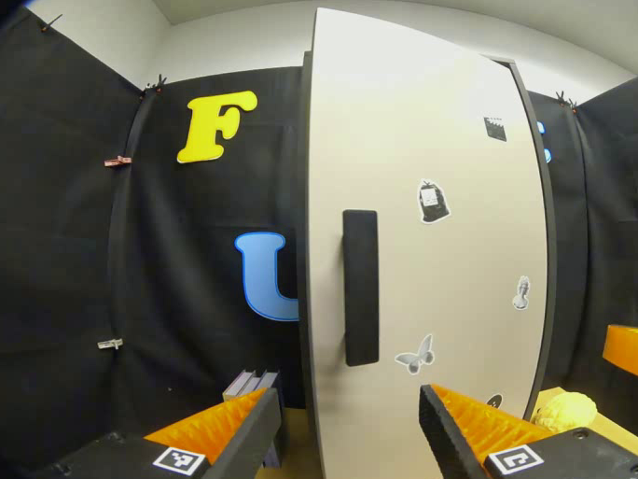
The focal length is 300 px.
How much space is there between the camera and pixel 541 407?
0.594 meters

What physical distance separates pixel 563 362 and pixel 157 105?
2095 mm

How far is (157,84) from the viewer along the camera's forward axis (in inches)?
39.55

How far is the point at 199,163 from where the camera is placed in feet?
3.098

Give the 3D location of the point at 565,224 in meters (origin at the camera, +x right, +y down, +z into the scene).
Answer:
(1.041, -0.085, 0.950)

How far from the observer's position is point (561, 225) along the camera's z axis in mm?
961

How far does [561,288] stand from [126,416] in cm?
182.1

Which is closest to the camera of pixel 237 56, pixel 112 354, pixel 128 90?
pixel 112 354

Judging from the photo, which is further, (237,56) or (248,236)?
(237,56)

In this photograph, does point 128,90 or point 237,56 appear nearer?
point 128,90

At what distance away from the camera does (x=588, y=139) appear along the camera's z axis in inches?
36.16

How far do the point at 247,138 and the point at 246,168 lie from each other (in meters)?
0.126

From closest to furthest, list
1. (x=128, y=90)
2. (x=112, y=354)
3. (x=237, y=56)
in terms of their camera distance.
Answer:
(x=112, y=354) < (x=128, y=90) < (x=237, y=56)

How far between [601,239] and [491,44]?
3.794ft

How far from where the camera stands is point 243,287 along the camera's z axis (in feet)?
2.956

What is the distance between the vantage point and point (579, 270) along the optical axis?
0.890 m

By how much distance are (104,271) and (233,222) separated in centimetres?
52.2

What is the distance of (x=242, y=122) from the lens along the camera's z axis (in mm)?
952

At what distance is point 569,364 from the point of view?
82.9 cm

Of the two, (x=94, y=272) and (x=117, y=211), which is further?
(x=117, y=211)

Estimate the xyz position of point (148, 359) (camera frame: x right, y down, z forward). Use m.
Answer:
(-0.640, 0.488, 0.888)

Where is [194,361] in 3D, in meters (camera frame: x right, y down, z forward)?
(-0.448, 0.478, 0.905)

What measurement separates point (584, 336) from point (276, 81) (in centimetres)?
172.1
